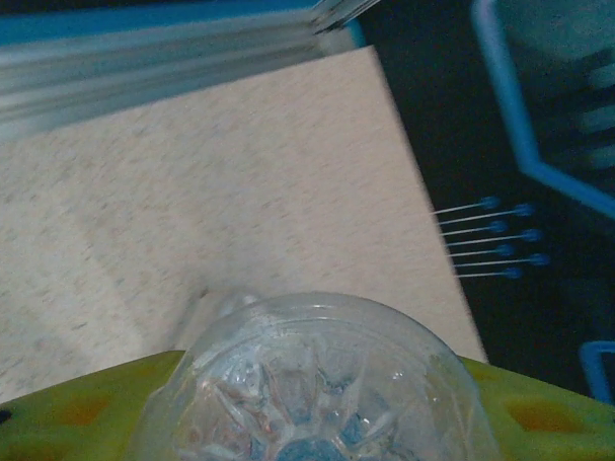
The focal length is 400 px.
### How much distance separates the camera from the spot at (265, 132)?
16 inches

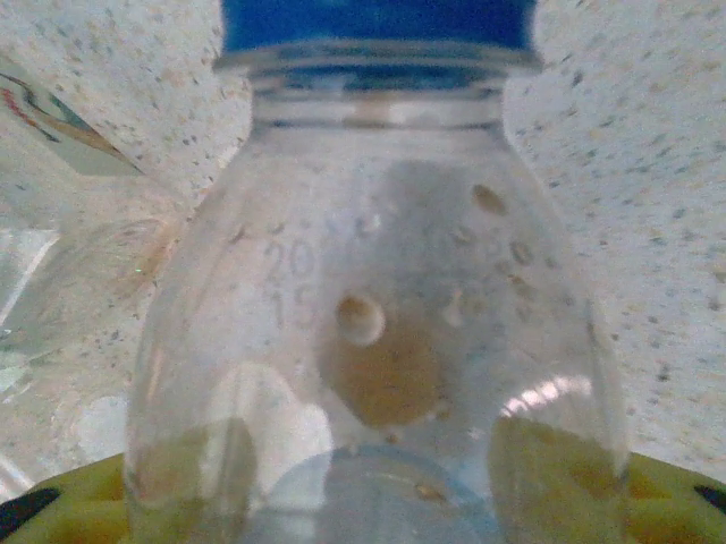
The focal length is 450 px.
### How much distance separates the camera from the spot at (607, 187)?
5 inches

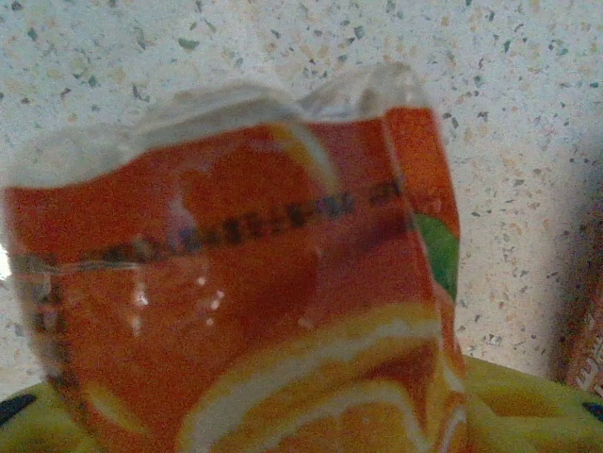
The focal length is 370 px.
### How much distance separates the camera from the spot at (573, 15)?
4 inches

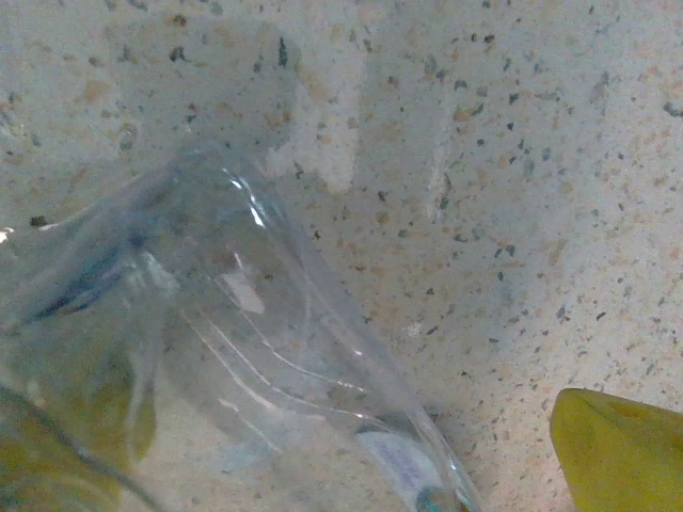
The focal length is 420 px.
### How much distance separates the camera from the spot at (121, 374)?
3 inches

